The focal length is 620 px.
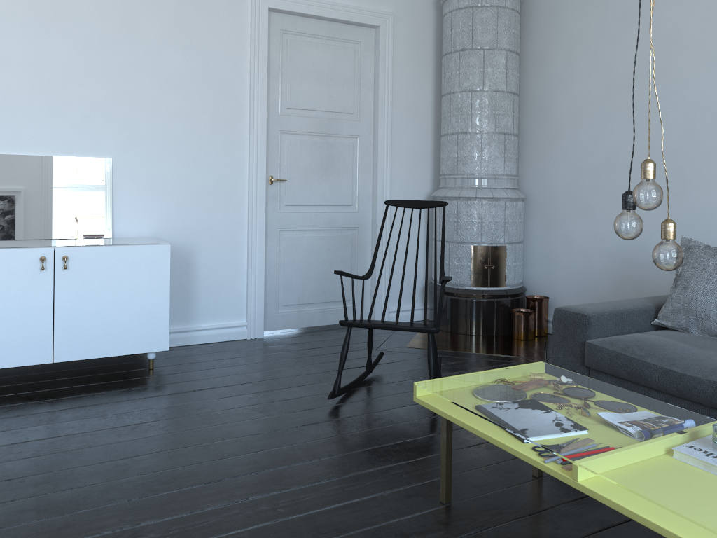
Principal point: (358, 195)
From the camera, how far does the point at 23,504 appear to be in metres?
2.04

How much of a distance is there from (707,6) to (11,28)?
411 cm

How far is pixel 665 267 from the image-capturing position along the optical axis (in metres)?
1.57

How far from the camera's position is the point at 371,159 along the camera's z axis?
490cm

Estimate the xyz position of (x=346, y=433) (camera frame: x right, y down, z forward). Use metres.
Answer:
(-0.05, 1.03, 2.68)

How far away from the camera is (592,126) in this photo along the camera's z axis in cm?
435

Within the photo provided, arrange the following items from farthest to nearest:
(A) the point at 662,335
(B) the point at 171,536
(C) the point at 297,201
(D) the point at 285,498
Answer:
(C) the point at 297,201 → (A) the point at 662,335 → (D) the point at 285,498 → (B) the point at 171,536

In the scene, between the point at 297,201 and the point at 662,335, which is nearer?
the point at 662,335

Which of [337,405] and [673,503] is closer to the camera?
[337,405]

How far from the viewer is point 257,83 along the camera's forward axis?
171 inches

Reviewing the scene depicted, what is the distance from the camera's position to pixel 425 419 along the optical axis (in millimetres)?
2861

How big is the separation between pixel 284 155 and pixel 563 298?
7.60 ft

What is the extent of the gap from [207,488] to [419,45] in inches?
150

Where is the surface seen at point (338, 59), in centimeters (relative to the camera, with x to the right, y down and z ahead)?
(-15, -105, 475)

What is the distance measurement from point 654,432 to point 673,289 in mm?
7683

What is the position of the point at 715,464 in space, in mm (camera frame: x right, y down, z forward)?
(5243, 3946, 9061)

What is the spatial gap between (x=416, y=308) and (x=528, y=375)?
229 inches

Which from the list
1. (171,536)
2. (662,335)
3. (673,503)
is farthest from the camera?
(673,503)

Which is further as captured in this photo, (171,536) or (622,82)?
(622,82)

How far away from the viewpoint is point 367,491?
2162 millimetres

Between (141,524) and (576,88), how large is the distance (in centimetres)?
386

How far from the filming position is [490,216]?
15.0 ft

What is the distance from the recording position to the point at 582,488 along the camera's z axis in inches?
58.3
